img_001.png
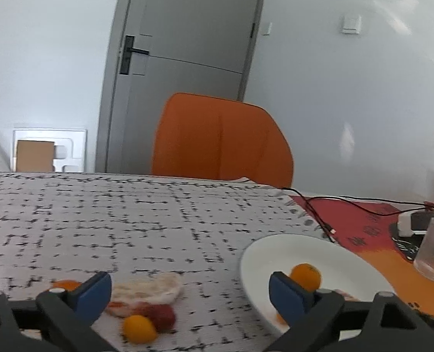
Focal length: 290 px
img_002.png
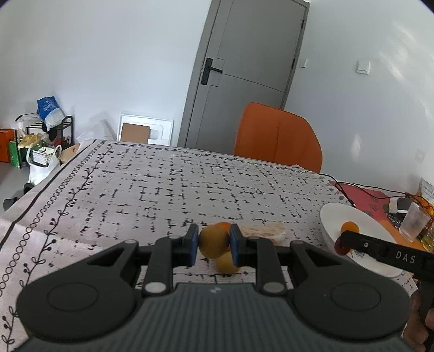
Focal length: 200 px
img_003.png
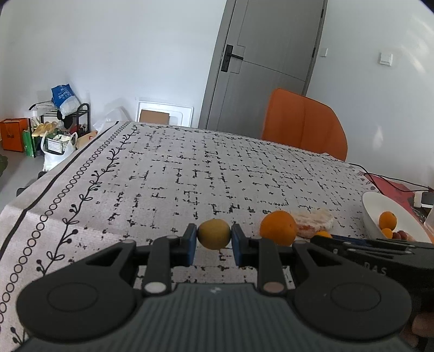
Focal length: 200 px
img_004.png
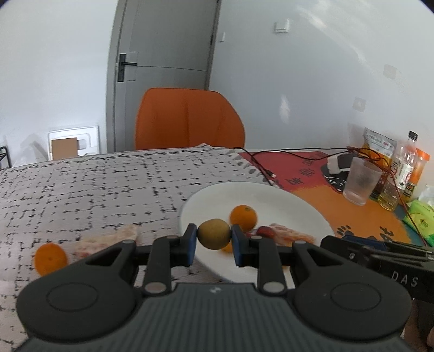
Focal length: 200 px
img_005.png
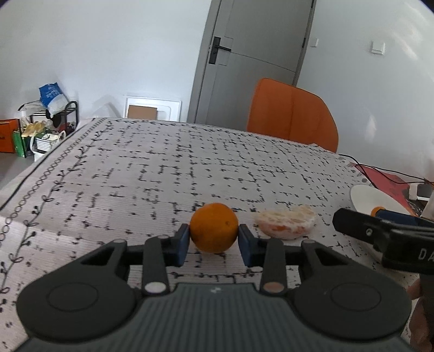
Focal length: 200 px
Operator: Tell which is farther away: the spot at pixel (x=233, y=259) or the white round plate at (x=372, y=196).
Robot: white round plate at (x=372, y=196)
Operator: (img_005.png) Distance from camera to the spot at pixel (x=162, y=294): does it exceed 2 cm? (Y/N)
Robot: Y.
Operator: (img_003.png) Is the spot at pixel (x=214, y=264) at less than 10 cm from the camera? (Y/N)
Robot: N.
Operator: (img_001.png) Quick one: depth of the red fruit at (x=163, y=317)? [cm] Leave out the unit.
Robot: 21.1
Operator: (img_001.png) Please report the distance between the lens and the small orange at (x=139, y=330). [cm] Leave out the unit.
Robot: 19.4
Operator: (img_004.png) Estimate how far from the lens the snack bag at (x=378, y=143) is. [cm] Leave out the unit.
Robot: 51.4
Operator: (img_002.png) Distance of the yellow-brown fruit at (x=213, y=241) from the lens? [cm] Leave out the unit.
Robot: 13.1
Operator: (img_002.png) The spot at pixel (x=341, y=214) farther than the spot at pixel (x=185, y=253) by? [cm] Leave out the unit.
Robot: 24.8
